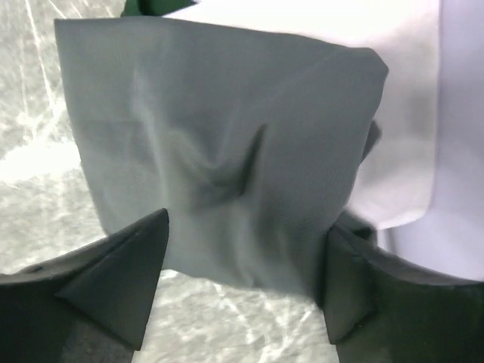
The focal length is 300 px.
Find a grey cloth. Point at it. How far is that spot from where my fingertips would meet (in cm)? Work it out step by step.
Where the fingertips would meet: pixel (237, 216), depth ≈ 14.9 cm
Grey cloth: pixel (234, 128), depth ≈ 18.3 cm
Ahead = object depth - fingertip depth = 18.3 - 14.9 = 3.4 cm
Right of the fingertips ≈ -0.3 cm
Down from the fingertips ≈ -5.0 cm
Total distance = sqrt(ahead^2 + right^2 + down^2) = sqrt(3.4^2 + (-0.3)^2 + (-5.0)^2) = 6.1 cm
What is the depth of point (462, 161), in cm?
19.4
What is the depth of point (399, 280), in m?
0.064
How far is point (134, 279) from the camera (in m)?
0.106
